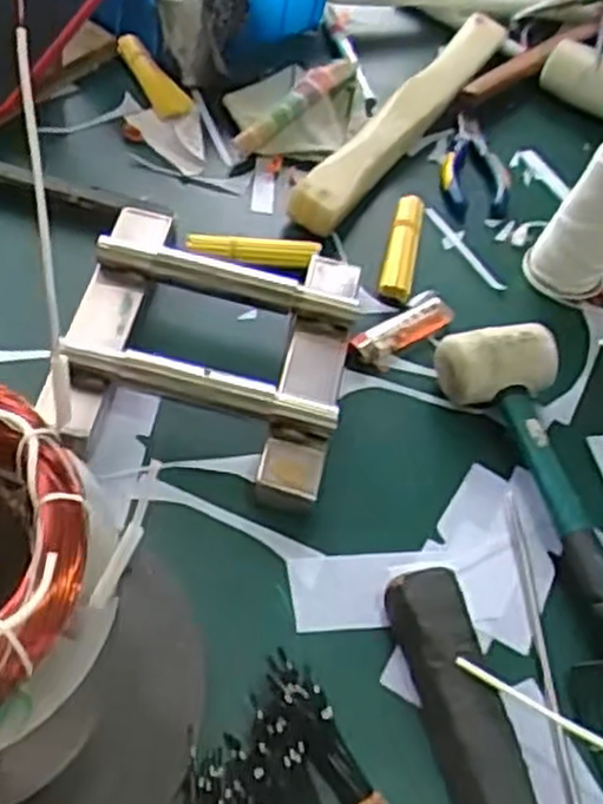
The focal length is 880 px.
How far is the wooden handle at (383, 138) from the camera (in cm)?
76.4
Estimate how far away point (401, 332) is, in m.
0.61
